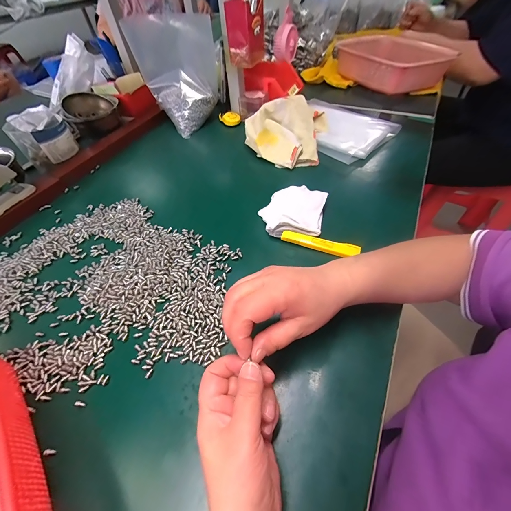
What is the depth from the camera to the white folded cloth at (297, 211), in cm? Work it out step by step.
Opposite edges: (257, 211), (323, 211)
Real size across the view ≈ 10.7 cm
Size in pixels = 323 - 257 = 66 px
Focal length ≈ 250 px
Distance from the camera = focal length × real size / size in pixels = 250 × 10.7 / 66 = 40.5 cm
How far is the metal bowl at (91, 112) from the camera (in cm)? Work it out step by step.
Opposite edges: (62, 114), (120, 114)
Real size across the view ≈ 14.0 cm
Size in pixels = 120 - 62 = 58 px
Distance from the camera = focal length × real size / size in pixels = 250 × 14.0 / 58 = 60.3 cm
